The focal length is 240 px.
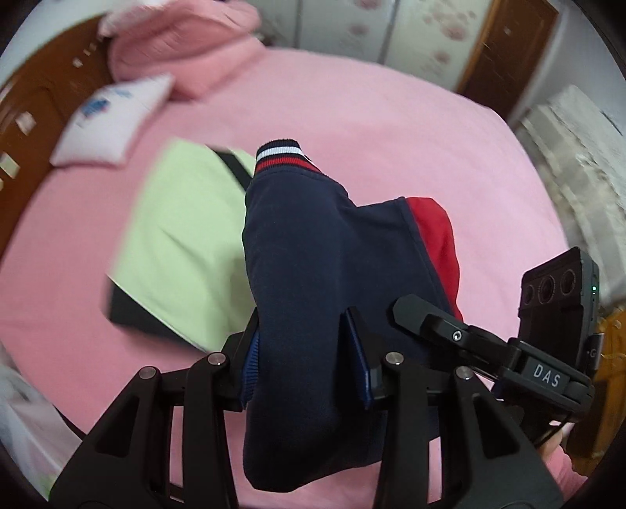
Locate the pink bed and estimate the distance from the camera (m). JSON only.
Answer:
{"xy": [391, 129], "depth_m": 0.634}

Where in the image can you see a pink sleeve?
(563, 466)

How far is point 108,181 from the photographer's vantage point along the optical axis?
16.64 inches

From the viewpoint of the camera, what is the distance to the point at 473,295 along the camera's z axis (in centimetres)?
44.2

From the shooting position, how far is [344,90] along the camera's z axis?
694mm

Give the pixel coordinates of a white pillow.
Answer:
(114, 125)

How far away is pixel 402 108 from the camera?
688 mm

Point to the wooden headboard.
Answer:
[35, 114]

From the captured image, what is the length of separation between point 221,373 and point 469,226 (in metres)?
0.658

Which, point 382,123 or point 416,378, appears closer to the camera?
point 416,378

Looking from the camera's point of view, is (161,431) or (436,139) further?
(436,139)

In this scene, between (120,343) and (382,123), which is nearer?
(120,343)

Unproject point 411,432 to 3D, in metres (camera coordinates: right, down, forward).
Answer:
(0.024, 0.041, 0.042)

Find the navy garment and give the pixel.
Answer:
[313, 266]

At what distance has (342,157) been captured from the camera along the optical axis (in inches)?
21.79

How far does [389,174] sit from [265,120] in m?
0.364

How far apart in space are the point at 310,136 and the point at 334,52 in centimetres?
205.4

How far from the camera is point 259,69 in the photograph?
0.751m

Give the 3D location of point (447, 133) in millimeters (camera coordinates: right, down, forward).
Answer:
(499, -445, 672)

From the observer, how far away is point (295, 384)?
0.289 ft

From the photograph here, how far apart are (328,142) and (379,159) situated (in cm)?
14.0

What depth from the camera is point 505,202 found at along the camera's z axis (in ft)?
1.957

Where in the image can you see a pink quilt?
[184, 51]
